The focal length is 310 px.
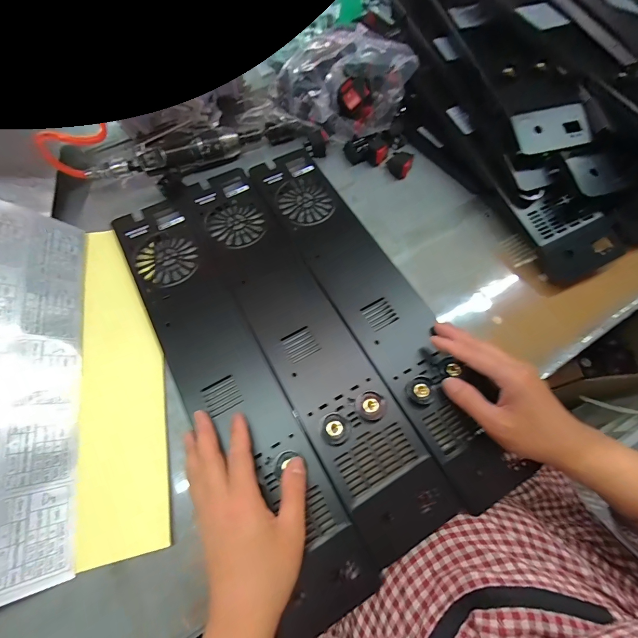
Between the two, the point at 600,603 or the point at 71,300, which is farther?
the point at 71,300

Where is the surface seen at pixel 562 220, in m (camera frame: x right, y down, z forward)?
(0.316, -0.128, 0.407)

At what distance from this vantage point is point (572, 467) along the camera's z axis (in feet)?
0.871

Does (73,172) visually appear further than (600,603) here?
Yes

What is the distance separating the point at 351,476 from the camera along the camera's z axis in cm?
30.2

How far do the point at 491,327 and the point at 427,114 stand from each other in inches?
13.27

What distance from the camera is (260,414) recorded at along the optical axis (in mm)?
324

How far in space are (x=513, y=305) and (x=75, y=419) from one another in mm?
518

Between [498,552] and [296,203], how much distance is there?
1.440ft

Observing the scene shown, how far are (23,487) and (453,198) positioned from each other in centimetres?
59.7

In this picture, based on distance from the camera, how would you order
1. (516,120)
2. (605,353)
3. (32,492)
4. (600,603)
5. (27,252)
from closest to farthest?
(600,603), (32,492), (27,252), (516,120), (605,353)

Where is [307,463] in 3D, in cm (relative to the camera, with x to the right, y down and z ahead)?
(-1.1, 14.1, 30.7)

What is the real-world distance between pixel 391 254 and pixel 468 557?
32.4 cm

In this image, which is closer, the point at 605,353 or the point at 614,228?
the point at 614,228

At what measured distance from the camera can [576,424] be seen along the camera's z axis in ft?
0.922

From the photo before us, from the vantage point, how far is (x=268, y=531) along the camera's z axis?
24.7 cm

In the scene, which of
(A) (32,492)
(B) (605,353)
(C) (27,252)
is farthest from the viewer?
(B) (605,353)

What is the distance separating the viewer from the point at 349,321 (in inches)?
14.45

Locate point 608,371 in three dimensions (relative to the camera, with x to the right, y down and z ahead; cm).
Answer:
(85.0, 15.3, 92.2)

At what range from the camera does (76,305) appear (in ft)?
1.215

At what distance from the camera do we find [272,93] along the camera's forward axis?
497 millimetres

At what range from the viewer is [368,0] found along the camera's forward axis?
65.5 centimetres

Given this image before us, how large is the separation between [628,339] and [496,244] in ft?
2.673
